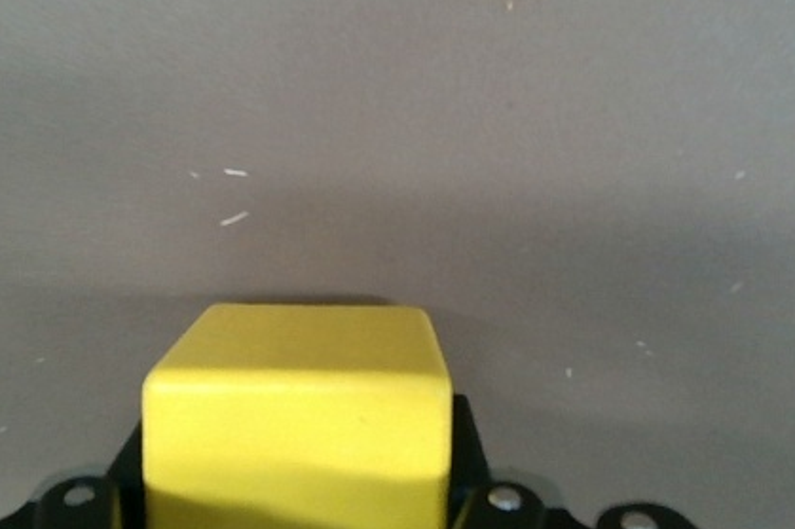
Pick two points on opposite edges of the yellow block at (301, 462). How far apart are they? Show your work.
Actual size ≈ 4.9 cm
Opposite edges: (143, 462), (448, 462)
Apparent size = 448 - 143 = 305 px
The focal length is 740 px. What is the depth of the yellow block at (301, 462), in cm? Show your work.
Depth = focal length · actual size / apparent size = 740 · 4.9 / 305 = 11.9 cm
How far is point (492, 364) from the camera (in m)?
0.17
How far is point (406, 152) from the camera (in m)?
0.17
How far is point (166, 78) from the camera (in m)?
0.16
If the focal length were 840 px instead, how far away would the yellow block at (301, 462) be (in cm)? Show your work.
Depth = focal length · actual size / apparent size = 840 · 4.9 / 305 = 13.5 cm
